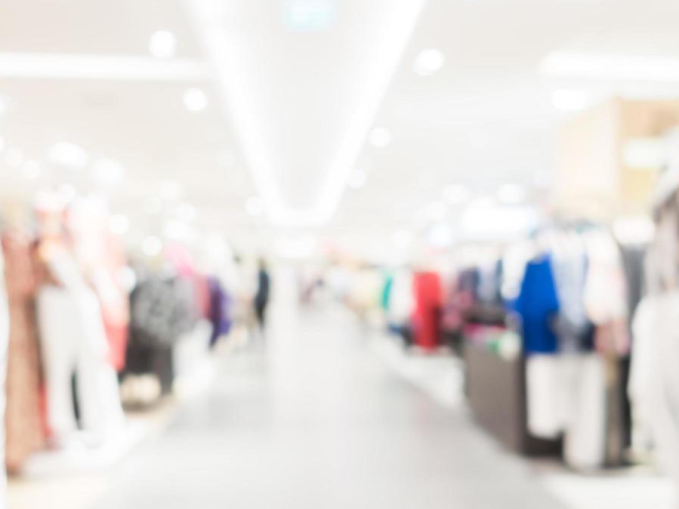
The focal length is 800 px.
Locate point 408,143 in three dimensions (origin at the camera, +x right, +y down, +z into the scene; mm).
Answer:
(842, -1349, 9852)

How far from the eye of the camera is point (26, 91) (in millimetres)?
6902

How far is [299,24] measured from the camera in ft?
19.3

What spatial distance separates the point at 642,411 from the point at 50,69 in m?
5.23

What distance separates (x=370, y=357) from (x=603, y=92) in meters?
4.90

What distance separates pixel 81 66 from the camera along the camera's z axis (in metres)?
6.33

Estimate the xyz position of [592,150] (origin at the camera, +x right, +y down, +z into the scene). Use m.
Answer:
(1.79, -0.74, 5.81)

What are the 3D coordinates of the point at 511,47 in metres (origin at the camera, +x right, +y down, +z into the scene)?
(1.20, -1.45, 5.71)

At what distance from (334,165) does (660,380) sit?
10.5 meters

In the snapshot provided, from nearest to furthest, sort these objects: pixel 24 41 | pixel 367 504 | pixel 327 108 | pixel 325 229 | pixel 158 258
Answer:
pixel 367 504 < pixel 24 41 < pixel 158 258 < pixel 327 108 < pixel 325 229

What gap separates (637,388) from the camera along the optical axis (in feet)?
10.2

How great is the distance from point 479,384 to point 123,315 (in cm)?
249

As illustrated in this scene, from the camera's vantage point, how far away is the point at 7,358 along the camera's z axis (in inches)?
146

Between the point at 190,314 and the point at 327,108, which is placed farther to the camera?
the point at 327,108

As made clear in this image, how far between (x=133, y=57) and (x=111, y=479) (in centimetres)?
345

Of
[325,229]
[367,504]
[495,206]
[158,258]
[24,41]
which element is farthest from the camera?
[325,229]

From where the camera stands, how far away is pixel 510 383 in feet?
15.7

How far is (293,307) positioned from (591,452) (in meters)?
27.2

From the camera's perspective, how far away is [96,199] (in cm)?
435

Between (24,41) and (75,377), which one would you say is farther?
(24,41)

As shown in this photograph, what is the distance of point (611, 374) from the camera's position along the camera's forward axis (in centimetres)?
422

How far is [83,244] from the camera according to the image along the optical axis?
13.8ft
